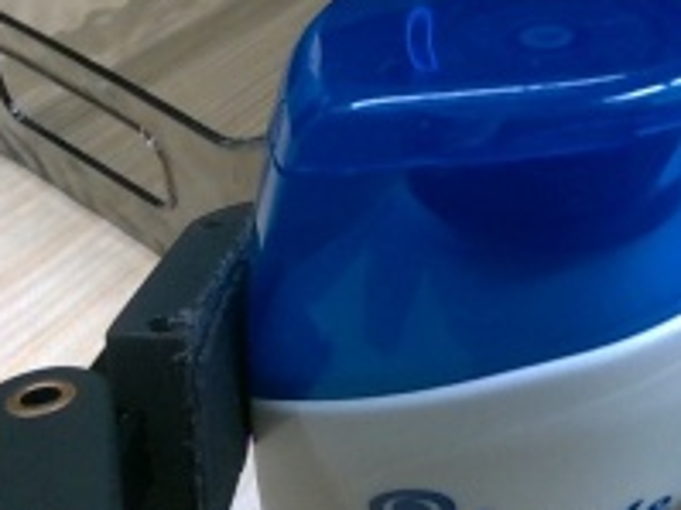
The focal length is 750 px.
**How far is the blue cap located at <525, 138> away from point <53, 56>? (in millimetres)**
200 mm

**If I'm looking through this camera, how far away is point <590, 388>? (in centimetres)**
6.8 cm

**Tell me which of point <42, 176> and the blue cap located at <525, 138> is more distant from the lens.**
point <42, 176>

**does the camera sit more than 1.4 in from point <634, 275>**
yes

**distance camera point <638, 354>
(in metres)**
0.067 m

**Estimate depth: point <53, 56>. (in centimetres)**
22.5 cm

